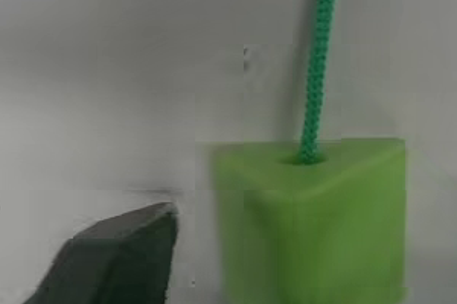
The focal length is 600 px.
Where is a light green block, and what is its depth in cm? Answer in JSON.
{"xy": [311, 233], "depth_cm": 8.1}
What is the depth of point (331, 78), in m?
0.10
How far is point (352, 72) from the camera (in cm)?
9.9
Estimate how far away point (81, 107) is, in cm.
10.3
